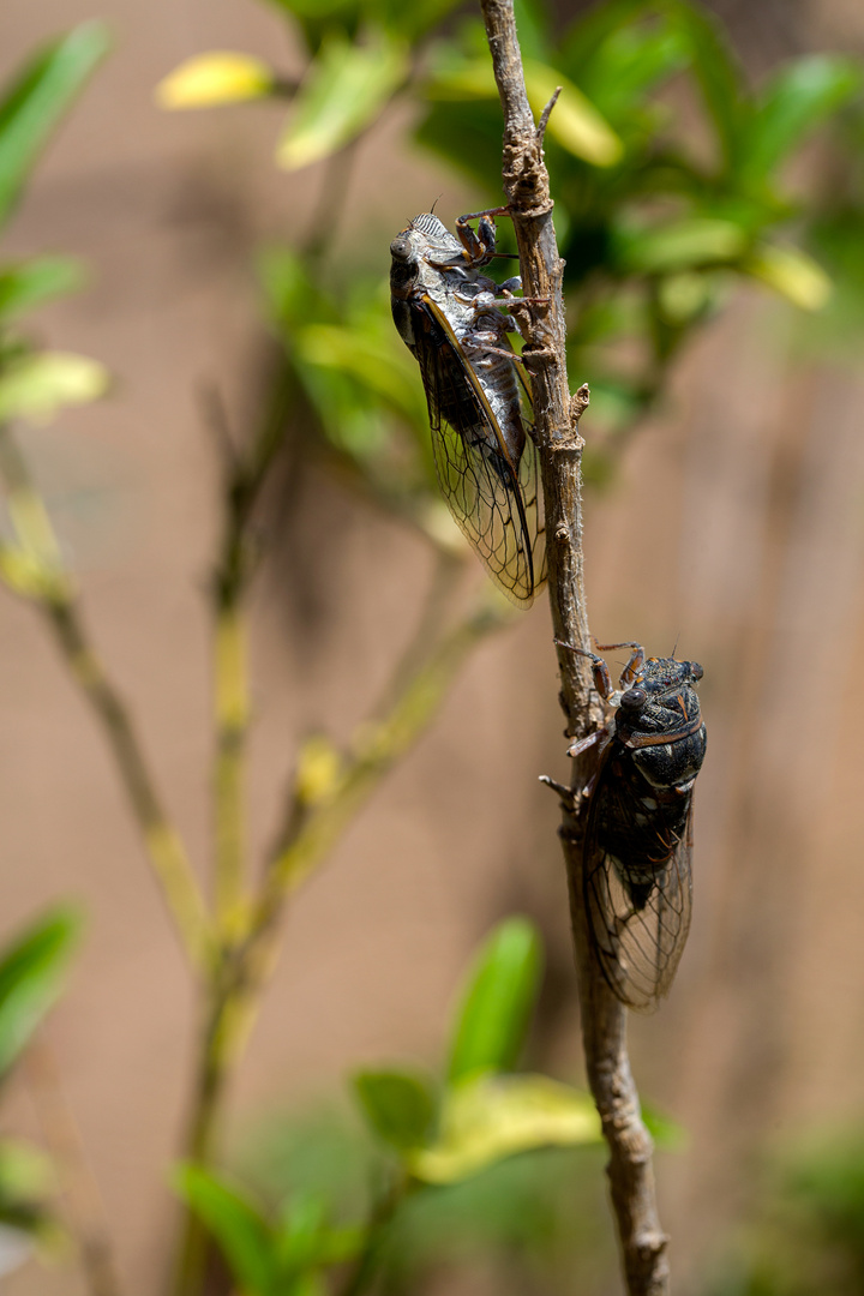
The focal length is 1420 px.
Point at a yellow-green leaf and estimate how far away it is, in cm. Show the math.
Location: (503, 1123)
Endpoints: (409, 1156), (589, 1098)
Span in pixels = √((589 − 409)² + (1156 − 1098)²) = 189 px
Real span ≈ 2.2 cm
Distance from the camera = focal length × real span ÷ span in pixels = 1420 × 2.2 ÷ 189 = 16.5 cm
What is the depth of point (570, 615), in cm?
11.2
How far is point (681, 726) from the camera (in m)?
0.140
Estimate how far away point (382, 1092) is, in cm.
16.0
